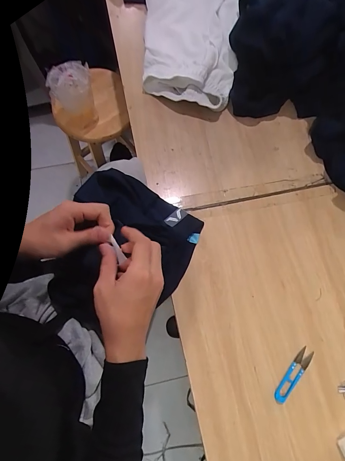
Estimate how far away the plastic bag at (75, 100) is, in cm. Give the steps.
Edges: (67, 61), (80, 131)
Actual size: about 22.4 cm
Size in pixels = sqrt((80 - 67)^2 + (131 - 61)^2) = 71 px
Focal length: about 270 px
Depth = focal length * actual size / size in pixels = 270 * 22.4 / 71 = 85.2 cm
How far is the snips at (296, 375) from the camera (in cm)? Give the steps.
Edges: (311, 352), (278, 403)
Actual size: about 12.4 cm
Size in pixels = sqrt((311 - 278)^2 + (403 - 352)^2) = 61 px
Depth = focal length * actual size / size in pixels = 270 * 12.4 / 61 = 54.9 cm
